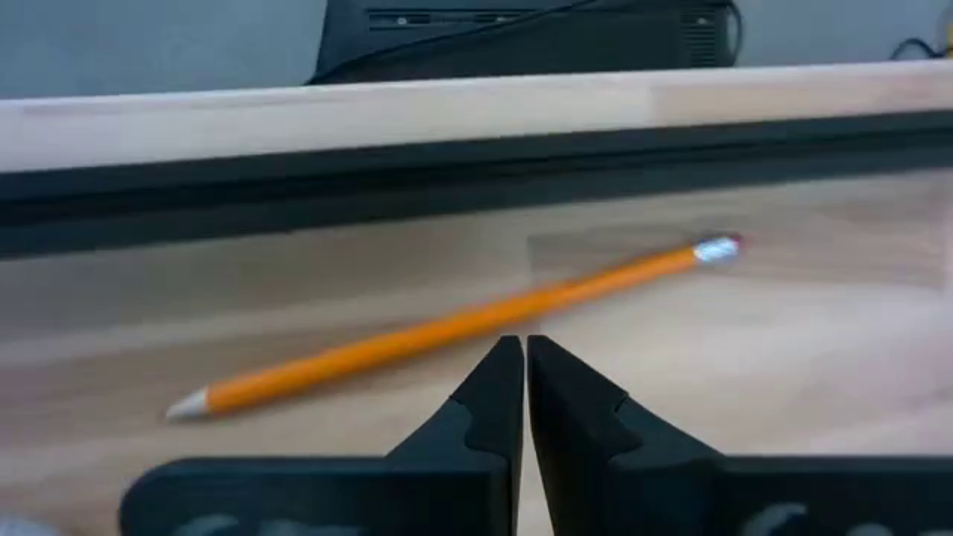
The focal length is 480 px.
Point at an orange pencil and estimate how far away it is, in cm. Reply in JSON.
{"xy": [445, 323], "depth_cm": 15.8}
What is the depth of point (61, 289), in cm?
13.9
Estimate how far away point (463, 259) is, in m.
0.160
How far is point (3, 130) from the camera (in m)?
0.131
